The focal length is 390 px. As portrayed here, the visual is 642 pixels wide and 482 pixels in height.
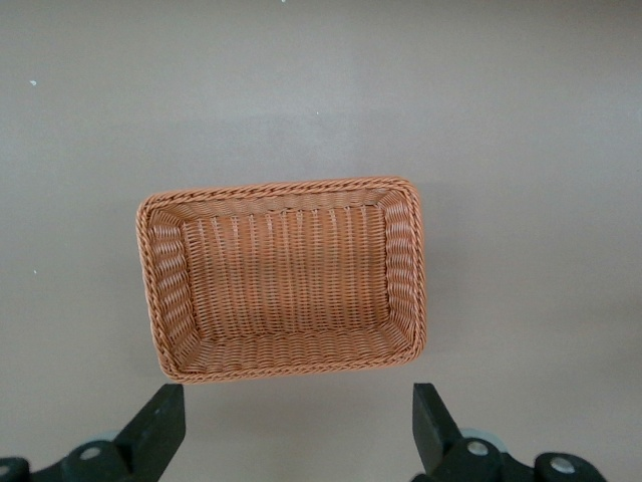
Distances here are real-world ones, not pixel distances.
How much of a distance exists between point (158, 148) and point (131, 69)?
0.329 ft

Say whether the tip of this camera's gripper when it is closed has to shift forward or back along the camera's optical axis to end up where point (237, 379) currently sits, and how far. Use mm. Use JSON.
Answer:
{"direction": "forward", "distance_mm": 328}

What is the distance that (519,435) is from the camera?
59.9cm

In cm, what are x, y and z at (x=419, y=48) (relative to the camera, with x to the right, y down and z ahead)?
(12.4, -25.5, 50.2)

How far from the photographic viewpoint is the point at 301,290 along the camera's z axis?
53.9cm

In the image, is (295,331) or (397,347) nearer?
(397,347)

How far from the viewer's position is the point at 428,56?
1.654ft

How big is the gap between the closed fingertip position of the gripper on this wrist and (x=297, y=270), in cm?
37.2

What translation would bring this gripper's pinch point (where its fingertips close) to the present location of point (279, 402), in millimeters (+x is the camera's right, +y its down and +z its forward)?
(-55, 167, 402)

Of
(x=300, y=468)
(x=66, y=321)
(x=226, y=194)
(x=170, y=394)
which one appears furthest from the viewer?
(x=300, y=468)

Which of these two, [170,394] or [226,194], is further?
[226,194]

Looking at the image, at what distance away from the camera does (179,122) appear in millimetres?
498

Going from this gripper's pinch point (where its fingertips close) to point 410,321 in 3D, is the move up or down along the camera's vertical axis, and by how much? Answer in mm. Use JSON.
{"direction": "down", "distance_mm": 37}

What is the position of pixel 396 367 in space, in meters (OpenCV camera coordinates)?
(0.106, 0.178, 0.569)

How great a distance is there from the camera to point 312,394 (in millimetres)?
567

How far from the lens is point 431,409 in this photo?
0.417ft

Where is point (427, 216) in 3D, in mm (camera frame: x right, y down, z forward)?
(143, -40, 537)

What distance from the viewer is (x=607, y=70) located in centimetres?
52.0

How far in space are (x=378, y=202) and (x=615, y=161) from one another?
342 millimetres

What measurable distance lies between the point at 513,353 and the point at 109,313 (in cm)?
58.3

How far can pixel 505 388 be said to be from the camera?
585 millimetres

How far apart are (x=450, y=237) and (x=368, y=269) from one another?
0.124m

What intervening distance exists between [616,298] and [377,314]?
0.360m

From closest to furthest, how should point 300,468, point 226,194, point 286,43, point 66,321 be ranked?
point 226,194 → point 286,43 → point 66,321 → point 300,468

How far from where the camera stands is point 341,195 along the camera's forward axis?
19.18 inches

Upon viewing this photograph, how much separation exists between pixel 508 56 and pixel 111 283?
611 millimetres
